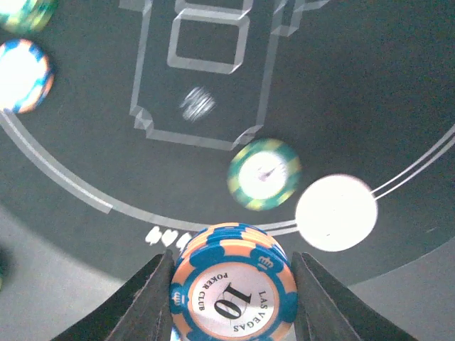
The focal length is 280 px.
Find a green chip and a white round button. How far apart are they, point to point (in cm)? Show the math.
Green chip: pixel (264, 174), depth ≈ 16.5 cm
White round button: pixel (335, 214), depth ≈ 17.5 cm
Difference across the image ≈ 5.3 cm
Depth difference = 17.5 - 16.5 = 1.0 cm
Straight-line distance = √(difference across the image² + depth difference²) = √(5.3² + 1.0²) = 5.4 cm
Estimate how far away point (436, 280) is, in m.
0.18
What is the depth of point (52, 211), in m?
0.20
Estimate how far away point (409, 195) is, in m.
0.18
